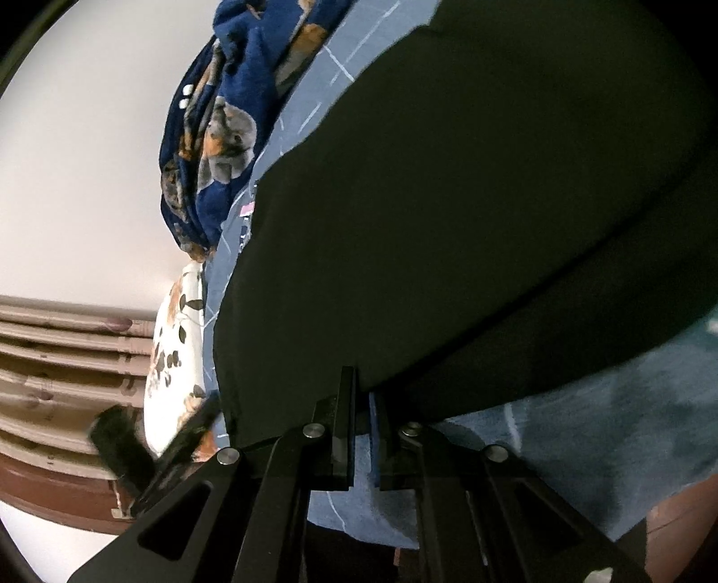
Prompt: I'm wondering how far pixel <219, 125> is from pixel <270, 122>. (in metres)
Response: 0.083m.

Prompt: Is the camera more than 0.7m away from pixel <150, 351>? Write 1 for yes and 0 for no.
Response: 1

Prompt: Is it pixel <374, 244> or pixel <514, 350> that's closer to the camera?
Response: Pixel <514, 350>.

Prompt: In this picture, how far from the camera is pixel <150, 345>, in metres?
Response: 0.911m.

Prompt: depth check: pixel <471, 415> vs pixel <270, 122>, which is farther
Response: Pixel <270, 122>.

